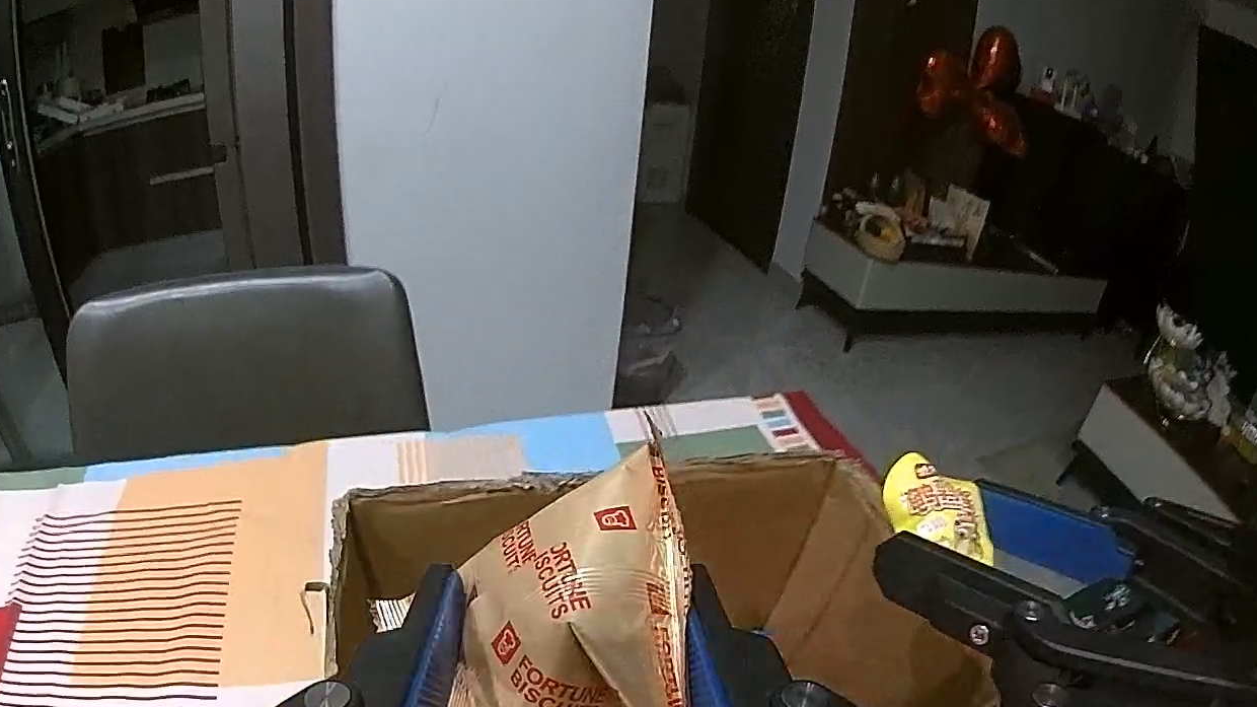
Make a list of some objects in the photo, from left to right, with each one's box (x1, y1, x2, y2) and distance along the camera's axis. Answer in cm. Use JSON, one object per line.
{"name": "black chair", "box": [67, 266, 429, 462], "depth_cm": 52.5}
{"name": "red balloon", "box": [916, 50, 971, 117], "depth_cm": 179.2}
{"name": "red balloon", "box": [970, 26, 1022, 93], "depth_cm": 178.6}
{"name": "red balloon", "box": [971, 91, 1027, 157], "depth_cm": 172.8}

